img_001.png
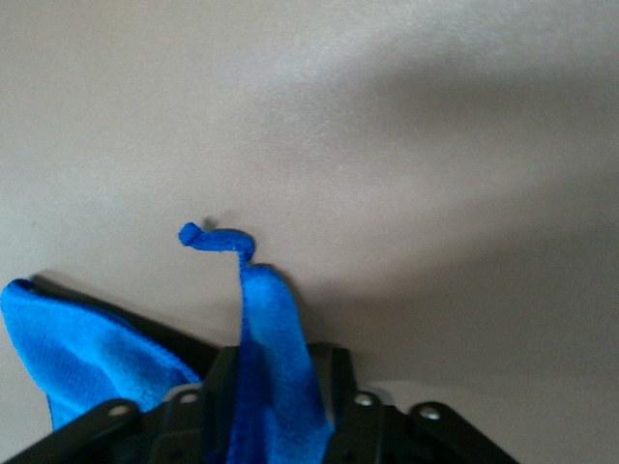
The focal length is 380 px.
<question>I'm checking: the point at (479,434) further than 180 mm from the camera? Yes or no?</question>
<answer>No</answer>
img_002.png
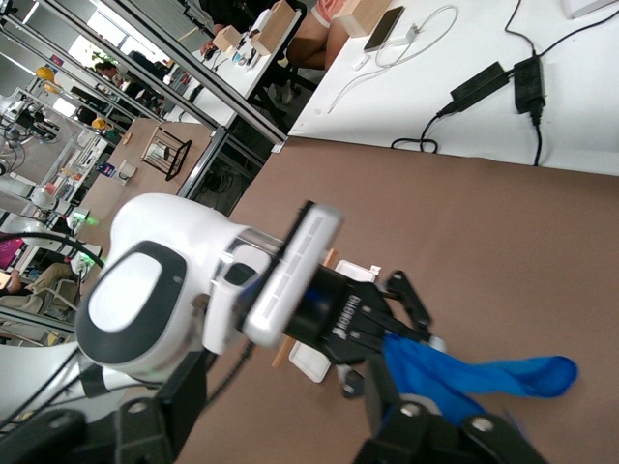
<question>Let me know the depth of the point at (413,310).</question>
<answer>395 mm</answer>
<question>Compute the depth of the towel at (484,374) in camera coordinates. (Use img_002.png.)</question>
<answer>329 mm</answer>
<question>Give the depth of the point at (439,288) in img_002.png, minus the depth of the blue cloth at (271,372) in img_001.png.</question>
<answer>507 mm</answer>
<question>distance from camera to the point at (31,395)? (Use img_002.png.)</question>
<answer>370 mm</answer>
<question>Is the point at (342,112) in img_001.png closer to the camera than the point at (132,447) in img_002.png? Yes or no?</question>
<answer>No</answer>
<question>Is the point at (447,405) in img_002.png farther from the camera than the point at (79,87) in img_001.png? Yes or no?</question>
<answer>Yes</answer>
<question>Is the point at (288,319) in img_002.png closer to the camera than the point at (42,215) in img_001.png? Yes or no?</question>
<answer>No</answer>
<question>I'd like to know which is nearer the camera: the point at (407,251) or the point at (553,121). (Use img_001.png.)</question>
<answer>The point at (553,121)</answer>
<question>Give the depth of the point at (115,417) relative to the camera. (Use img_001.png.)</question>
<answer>106 mm</answer>
